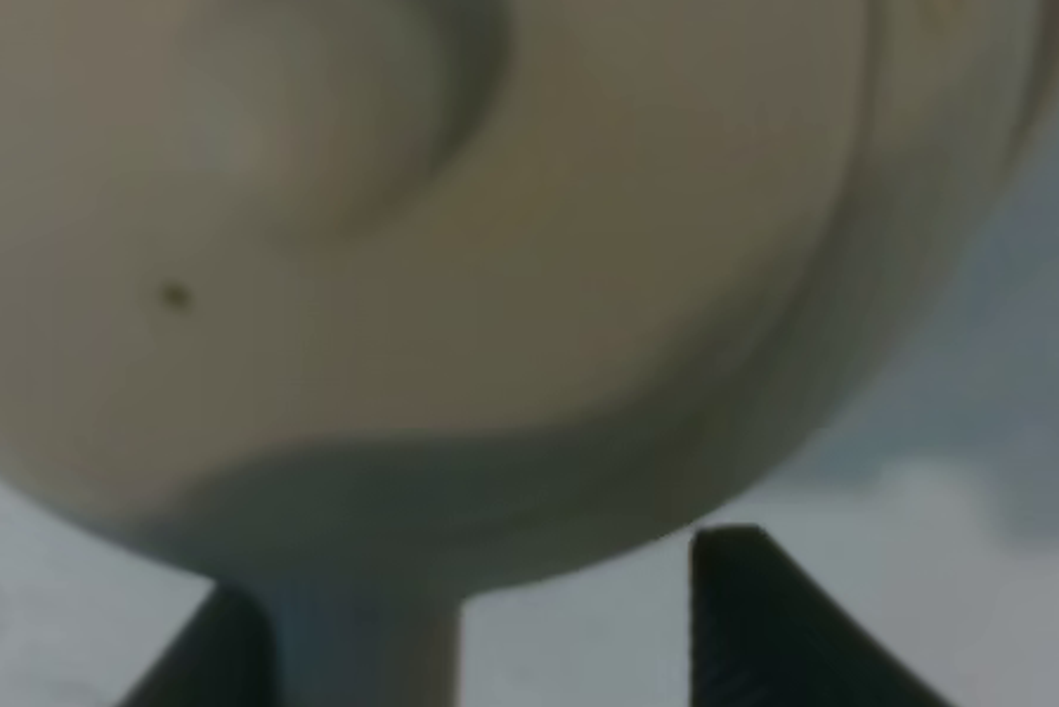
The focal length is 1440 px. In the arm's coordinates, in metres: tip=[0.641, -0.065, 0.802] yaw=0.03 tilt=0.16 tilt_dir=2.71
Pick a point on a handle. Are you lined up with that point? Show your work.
Handle: at (362, 691)
Where the gripper would land: (462, 599)
Offset right in the image ≈ -0.006 m
Offset up in the image ≈ 0.001 m
Image right, in the arm's axes = (cos(yaw), sin(yaw)) = (cos(0.03), sin(0.03)) = (1.000, 0.030)
Image up, in the arm's axes = (-sin(yaw), cos(yaw)) = (-0.030, 1.000)
Move = offset right × image right + offset up × image up = -0.006 × (1.000, 0.030) + 0.001 × (-0.030, 1.000) = (-0.006, 0.001) m
Target = tip + move = (0.641, -0.065) + (-0.006, 0.001) = (0.635, -0.064) m
Distance to move = √((-0.006)² + 0.001²) = 0.006 m
Lined up (within 0.02 m)? 0.006 < 0.02, so yes
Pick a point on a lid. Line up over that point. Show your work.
Lid: at (336, 124)
Where the gripper would land: (462, 599)
Offset right in the image ≈ -0.008 m
Offset up in the image ≈ 0.043 m
Image right, in the arm's axes = (cos(yaw), sin(yaw)) = (cos(0.03), sin(0.03)) = (1.000, 0.030)
Image up, in the arm's axes = (-sin(yaw), cos(yaw)) = (-0.030, 1.000)
Move = offset right × image right + offset up × image up = -0.008 × (1.000, 0.030) + 0.043 × (-0.030, 1.000) = (-0.009, 0.043) m
Target = tip + move = (0.641, -0.065) + (-0.009, 0.043) = (0.632, -0.022) m
Distance to move = √((-0.009)² + 0.043²) = 0.044 m
Lined up already (within 0.02 m)? 0.044 ≥ 0.02, so no
